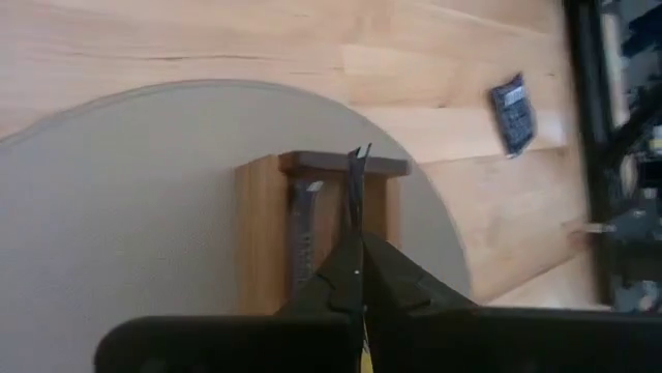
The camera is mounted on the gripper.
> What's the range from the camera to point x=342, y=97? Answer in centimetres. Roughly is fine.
24 centimetres
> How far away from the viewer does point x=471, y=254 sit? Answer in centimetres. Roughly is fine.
30 centimetres
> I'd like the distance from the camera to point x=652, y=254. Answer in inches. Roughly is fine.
16 inches
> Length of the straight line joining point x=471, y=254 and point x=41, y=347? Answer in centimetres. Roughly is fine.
30 centimetres
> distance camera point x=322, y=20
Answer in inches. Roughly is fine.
9 inches
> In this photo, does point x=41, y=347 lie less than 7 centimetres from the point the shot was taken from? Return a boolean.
False
